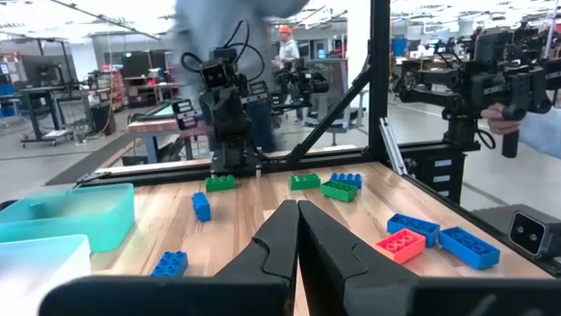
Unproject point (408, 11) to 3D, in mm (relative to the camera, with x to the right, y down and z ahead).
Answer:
(1759, -2019, 4320)

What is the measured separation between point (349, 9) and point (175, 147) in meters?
3.26

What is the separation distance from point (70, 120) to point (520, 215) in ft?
20.21

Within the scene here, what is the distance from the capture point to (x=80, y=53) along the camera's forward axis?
4.56 metres

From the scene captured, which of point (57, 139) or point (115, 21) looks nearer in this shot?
point (115, 21)

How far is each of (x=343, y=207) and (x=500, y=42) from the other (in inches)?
19.98

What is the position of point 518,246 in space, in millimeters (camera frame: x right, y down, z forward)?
(301, 112, 396)

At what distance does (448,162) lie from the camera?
2.653 feet

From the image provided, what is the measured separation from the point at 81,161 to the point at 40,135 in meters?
1.69

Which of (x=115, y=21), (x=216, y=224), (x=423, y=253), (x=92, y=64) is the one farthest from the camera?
(x=92, y=64)

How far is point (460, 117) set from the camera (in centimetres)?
79.7

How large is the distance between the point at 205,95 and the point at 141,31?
4.47m

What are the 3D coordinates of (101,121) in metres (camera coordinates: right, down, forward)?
(-2.928, -0.590, 5.009)

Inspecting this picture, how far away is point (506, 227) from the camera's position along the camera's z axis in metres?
0.46

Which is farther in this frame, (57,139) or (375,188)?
(57,139)

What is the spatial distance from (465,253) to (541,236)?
8.6 centimetres

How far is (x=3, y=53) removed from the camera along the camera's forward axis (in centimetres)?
459.9

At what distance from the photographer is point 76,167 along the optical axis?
3.70 metres

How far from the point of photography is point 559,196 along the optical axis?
8.256ft

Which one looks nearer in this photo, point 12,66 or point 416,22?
point 416,22

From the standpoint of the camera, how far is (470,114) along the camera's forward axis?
30.71 inches

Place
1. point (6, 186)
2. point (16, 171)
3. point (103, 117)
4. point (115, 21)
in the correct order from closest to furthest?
point (6, 186) < point (16, 171) < point (115, 21) < point (103, 117)

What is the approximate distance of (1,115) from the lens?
5.25 m
